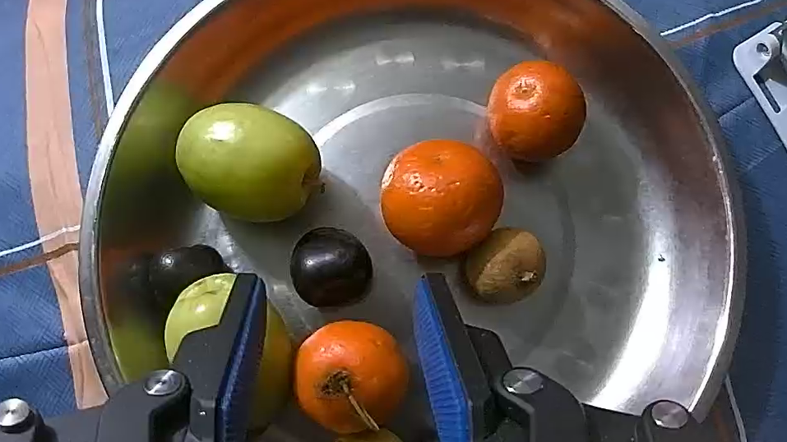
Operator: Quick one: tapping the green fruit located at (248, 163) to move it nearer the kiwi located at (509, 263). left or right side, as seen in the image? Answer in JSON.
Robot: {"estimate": "left"}
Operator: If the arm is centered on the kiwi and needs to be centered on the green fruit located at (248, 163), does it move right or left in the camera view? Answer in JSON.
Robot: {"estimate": "left"}
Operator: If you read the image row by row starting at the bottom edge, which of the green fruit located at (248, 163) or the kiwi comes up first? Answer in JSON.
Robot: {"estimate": "the kiwi"}
